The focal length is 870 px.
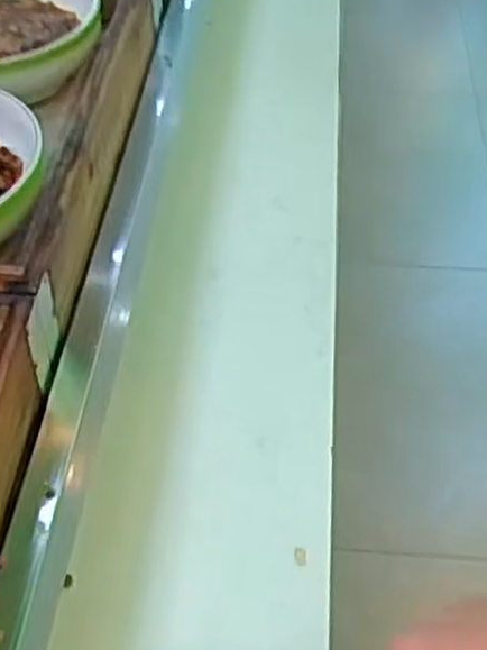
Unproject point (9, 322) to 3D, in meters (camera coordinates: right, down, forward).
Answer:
(-0.158, -0.001, 0.589)

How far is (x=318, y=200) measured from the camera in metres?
1.034

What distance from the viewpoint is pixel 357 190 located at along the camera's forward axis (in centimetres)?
209.0

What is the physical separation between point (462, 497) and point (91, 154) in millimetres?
1141

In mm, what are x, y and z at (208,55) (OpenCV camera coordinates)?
(-45, -350, 1161)

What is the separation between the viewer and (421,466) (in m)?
1.674

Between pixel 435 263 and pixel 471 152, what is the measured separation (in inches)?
17.22

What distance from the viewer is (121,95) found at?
0.828m

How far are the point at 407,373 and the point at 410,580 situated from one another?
50.7 cm

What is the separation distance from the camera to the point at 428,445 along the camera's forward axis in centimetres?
169.8

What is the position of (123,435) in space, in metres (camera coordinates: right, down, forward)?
(-0.115, 0.107, 0.836)

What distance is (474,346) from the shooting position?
184.0 cm

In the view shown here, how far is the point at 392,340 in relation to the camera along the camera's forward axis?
1.813 m

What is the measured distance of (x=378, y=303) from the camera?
73.47 inches

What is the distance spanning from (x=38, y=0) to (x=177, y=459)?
524mm

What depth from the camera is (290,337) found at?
0.914 meters
